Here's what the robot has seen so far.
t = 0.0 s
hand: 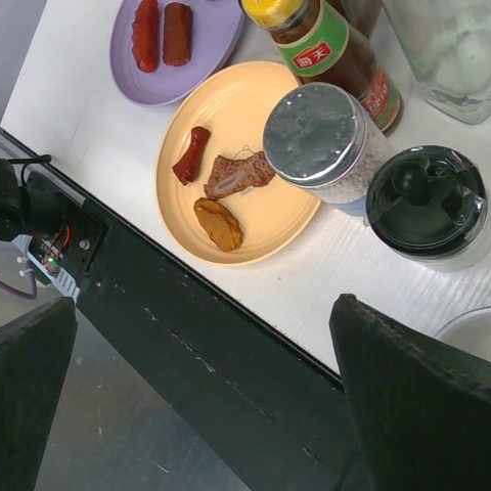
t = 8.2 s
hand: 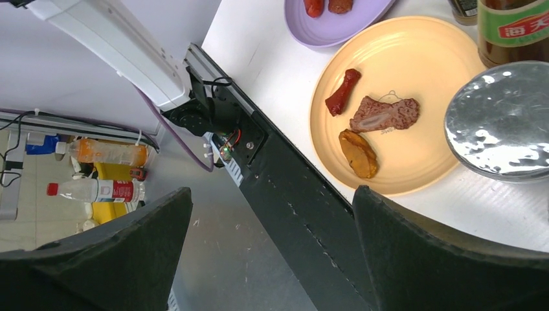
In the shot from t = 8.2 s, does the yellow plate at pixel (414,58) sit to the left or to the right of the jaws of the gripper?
right

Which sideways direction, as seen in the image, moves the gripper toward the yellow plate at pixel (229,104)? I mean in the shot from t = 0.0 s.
right

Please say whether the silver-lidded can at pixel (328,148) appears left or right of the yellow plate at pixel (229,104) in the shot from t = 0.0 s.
right

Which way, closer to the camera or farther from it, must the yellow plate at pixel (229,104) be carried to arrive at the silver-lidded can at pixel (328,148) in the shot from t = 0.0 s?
closer

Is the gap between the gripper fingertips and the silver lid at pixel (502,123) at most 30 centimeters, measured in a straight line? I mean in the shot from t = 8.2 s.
yep

